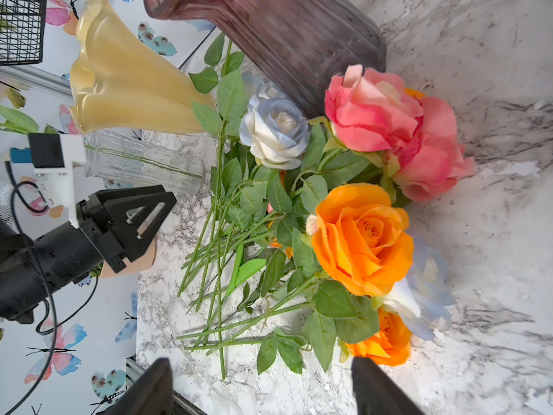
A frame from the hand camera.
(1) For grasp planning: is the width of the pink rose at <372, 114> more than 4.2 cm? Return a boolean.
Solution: true
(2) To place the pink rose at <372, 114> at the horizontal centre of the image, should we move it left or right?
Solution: left
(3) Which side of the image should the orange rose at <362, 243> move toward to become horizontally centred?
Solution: left
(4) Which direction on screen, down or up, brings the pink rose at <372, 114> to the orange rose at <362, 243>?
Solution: down
